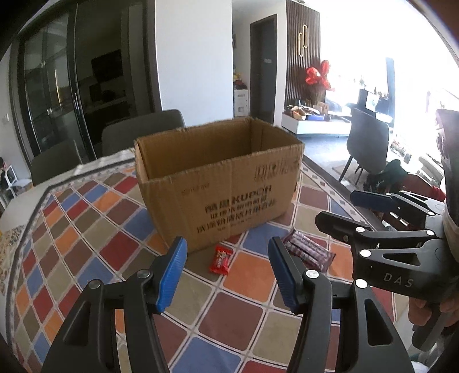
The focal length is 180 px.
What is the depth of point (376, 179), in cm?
48.5
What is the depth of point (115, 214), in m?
0.34
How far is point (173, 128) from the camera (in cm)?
66.9
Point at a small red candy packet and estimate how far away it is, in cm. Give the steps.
Position in the image: (220, 259)
Edge pixels: (217, 274), (225, 245)
Size in pixels = sqrt((225 - 217)**2 + (274 - 245)**2) = 30 px
True size ~ 4.5 cm
Distance from the camera = focal length * true size / size in pixels = 180 * 4.5 / 30 = 27.0 cm
